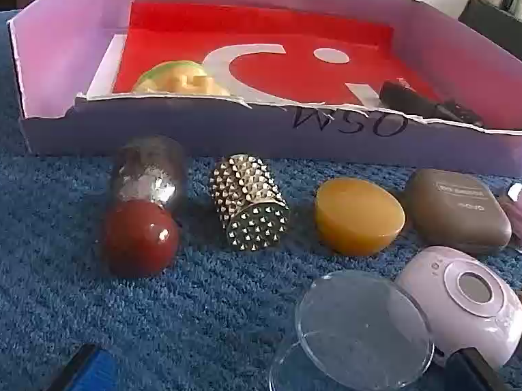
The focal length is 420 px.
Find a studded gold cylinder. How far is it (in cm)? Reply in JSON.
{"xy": [250, 202], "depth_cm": 14.9}
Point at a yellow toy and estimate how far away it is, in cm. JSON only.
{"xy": [179, 80], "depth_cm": 17.1}
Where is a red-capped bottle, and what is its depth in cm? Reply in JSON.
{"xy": [142, 214], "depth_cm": 13.3}
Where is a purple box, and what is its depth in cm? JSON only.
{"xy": [281, 139], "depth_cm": 19.6}
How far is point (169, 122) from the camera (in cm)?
17.4
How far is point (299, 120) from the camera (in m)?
0.18
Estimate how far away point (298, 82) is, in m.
0.30
